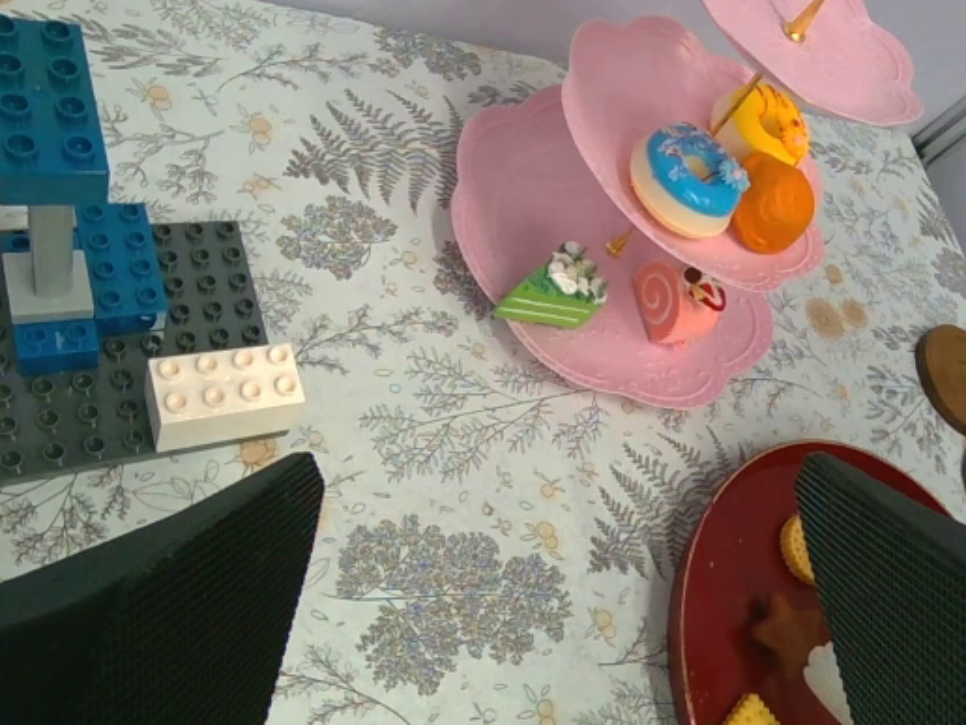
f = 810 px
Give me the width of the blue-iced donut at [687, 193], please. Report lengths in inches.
around 2.6 in

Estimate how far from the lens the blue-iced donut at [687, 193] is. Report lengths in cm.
around 44.4 cm

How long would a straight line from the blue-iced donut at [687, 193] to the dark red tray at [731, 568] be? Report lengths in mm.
around 236 mm

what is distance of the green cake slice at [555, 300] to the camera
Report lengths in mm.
around 494 mm

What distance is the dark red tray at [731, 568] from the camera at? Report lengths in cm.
around 51.0 cm

